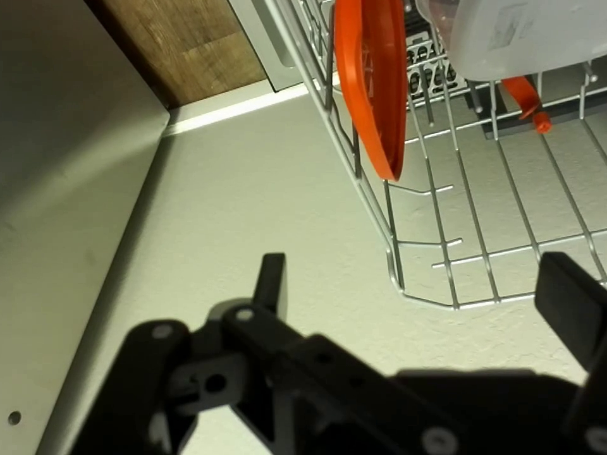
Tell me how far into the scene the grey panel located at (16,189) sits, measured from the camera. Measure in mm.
625 millimetres.

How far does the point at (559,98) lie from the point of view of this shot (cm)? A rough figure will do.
42 centimetres.

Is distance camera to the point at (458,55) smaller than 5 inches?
No.

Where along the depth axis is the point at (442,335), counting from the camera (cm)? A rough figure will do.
48 centimetres.

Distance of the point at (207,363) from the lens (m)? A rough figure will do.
0.11 metres.

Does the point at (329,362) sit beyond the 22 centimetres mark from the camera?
No.

